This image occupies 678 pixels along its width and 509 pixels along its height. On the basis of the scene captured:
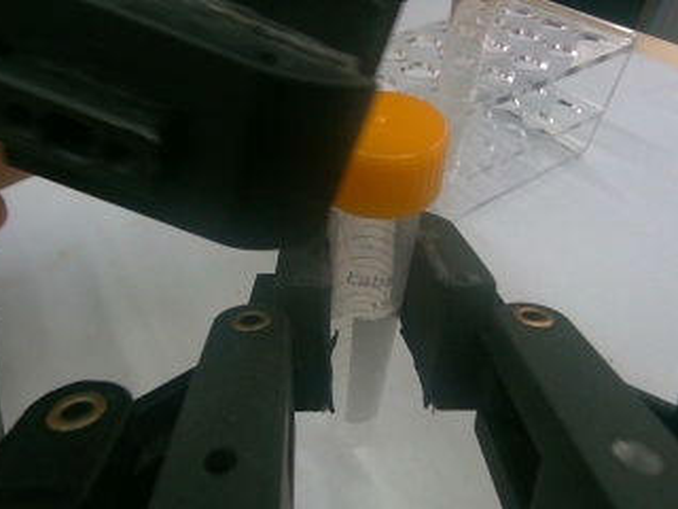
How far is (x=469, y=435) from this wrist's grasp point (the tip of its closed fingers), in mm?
92

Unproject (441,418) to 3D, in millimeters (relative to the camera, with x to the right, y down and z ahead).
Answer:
(39, 62, 173)

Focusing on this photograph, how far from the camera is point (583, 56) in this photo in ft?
0.749

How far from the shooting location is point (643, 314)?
8.12 inches

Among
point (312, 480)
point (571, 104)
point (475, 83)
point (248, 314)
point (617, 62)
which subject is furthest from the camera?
point (617, 62)

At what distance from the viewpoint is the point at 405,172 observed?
2.80 inches

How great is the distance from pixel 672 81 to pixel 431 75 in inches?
10.25

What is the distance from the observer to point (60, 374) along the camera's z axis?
185 millimetres

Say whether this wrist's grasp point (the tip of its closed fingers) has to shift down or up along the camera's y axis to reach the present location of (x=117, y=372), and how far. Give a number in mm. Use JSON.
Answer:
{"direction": "down", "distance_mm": 41}

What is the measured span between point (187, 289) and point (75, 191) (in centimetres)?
10.9

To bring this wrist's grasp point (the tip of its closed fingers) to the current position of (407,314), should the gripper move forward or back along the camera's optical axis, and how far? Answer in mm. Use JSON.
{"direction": "back", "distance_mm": 19}

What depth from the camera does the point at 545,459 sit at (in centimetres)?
5.6

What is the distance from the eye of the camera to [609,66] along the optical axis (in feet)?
1.219

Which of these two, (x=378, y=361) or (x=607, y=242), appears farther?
(x=607, y=242)

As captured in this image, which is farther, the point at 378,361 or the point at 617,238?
the point at 617,238

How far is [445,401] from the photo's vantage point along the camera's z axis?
8.3 centimetres

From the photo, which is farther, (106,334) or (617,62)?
(617,62)

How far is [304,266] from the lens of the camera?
0.080m

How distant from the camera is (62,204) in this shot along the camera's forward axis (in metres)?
0.255

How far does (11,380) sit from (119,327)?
4.4 centimetres

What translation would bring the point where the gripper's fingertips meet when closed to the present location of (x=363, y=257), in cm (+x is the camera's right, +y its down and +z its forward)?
(-0.3, -0.6, -2.7)

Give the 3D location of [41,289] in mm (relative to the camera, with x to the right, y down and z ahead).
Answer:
(-141, 17, 215)

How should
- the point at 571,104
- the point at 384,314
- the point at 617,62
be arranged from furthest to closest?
the point at 617,62
the point at 571,104
the point at 384,314

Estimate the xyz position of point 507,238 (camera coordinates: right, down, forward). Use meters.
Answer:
(0.087, -0.008, 0.238)

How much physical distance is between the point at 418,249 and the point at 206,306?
145 millimetres

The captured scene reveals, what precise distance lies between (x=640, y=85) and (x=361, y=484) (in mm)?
359

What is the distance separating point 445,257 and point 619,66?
0.387 metres
